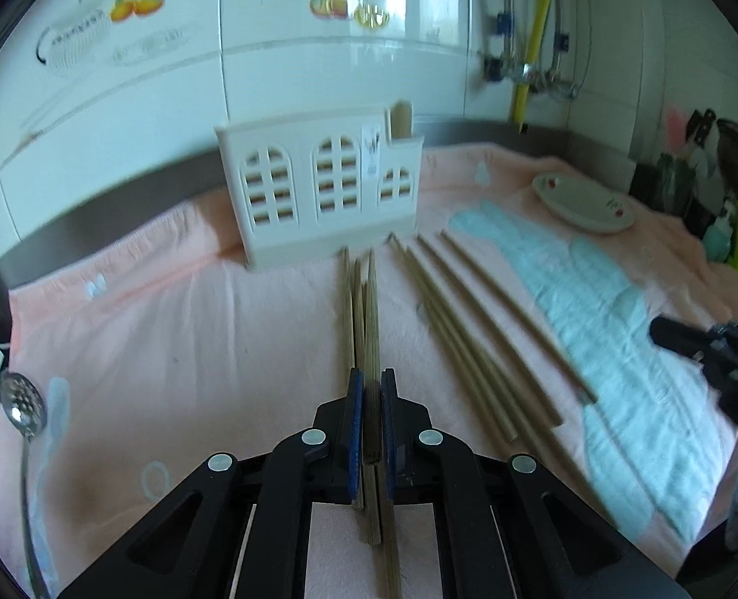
What's the z-distance of the surface at (185, 274) from the camera in cm?
=> About 27.8 centimeters
Depth to the surface at (352, 235), please. I need it in cm.
=> About 29.9 centimeters
What depth would a depth sensor at the camera report for the surface at (160, 277) in cm?
=> About 26.2 centimeters
Can you tell how far the surface at (382, 229) is from the camera in cm?
=> About 31.1 centimeters
